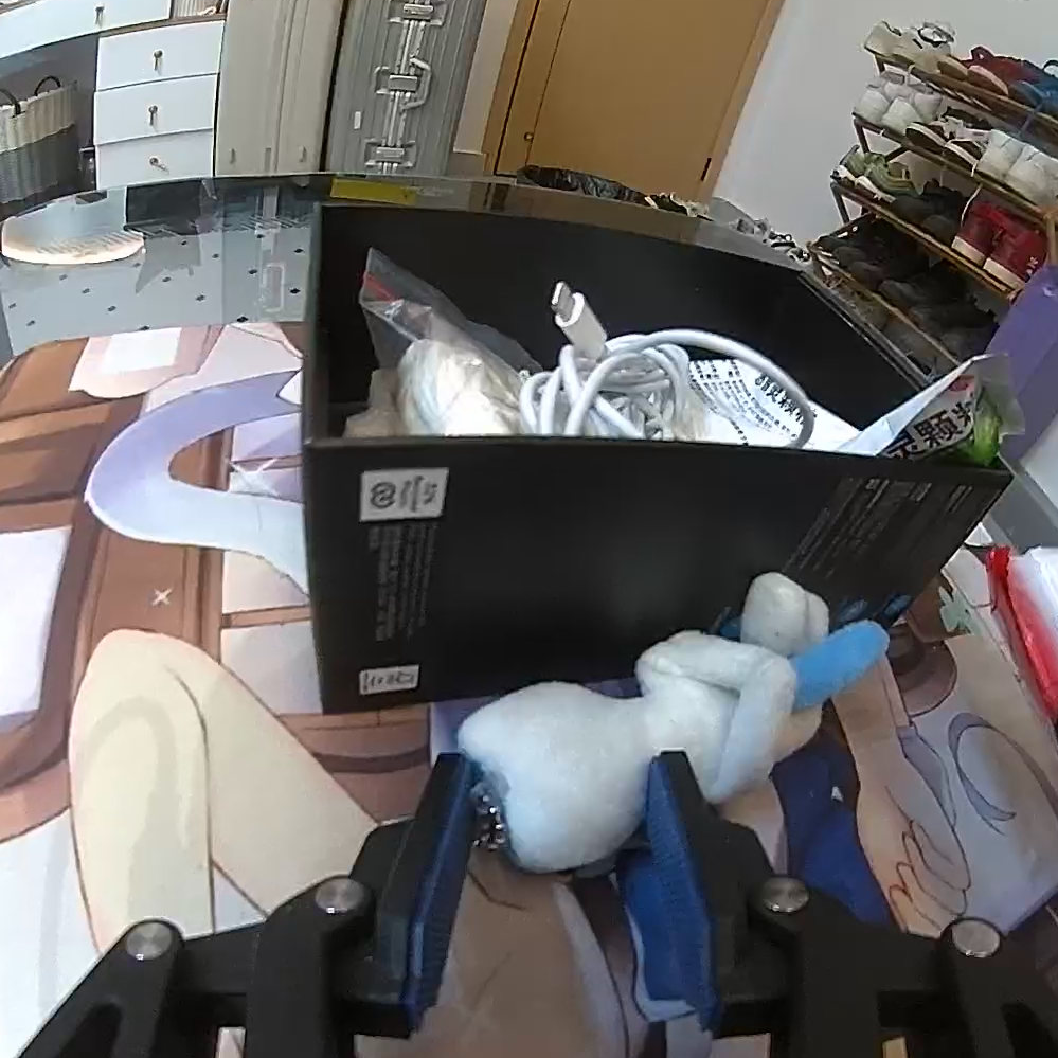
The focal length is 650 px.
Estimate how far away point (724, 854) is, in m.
0.086
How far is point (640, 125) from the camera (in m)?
1.894
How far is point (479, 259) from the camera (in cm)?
17.7
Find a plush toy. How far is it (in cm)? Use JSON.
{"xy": [565, 757], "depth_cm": 11.6}
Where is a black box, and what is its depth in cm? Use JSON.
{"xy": [464, 566], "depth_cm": 11.2}
